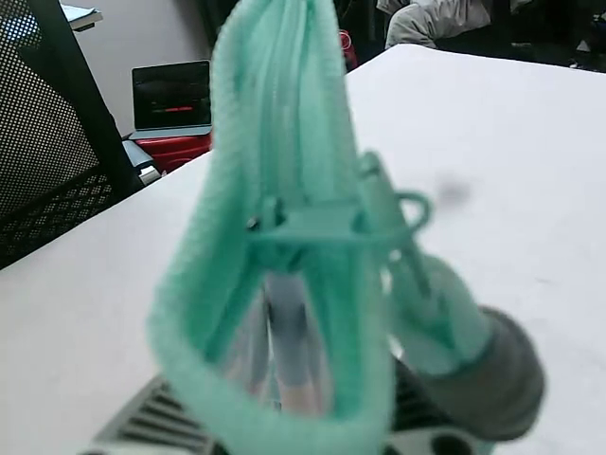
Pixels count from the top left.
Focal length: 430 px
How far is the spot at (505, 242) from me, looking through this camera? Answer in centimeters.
Approx. 30.4 centimeters

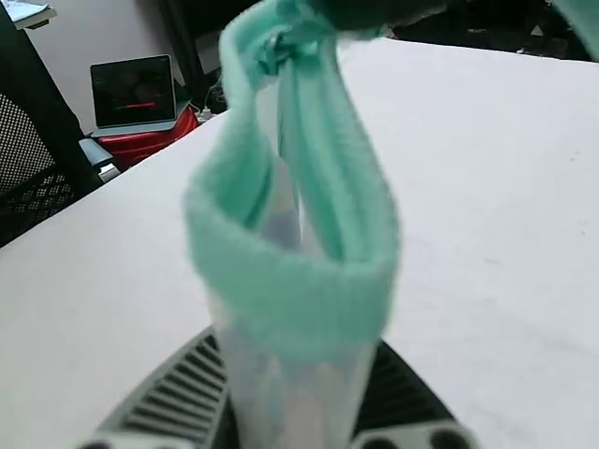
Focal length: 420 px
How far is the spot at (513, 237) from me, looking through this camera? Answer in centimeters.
Approx. 30.6 centimeters

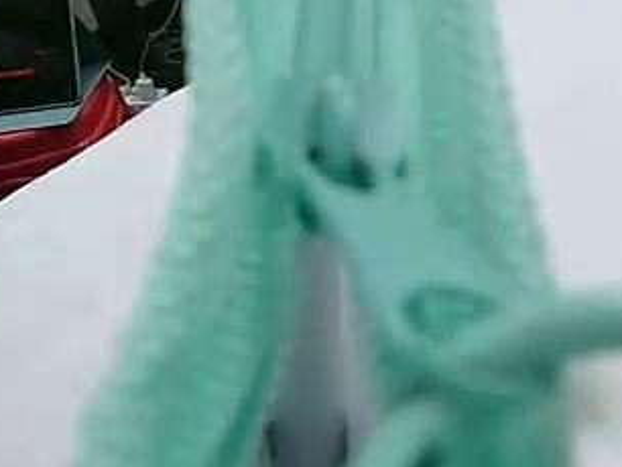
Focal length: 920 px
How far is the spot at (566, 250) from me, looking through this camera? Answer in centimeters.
Approx. 33.4 centimeters

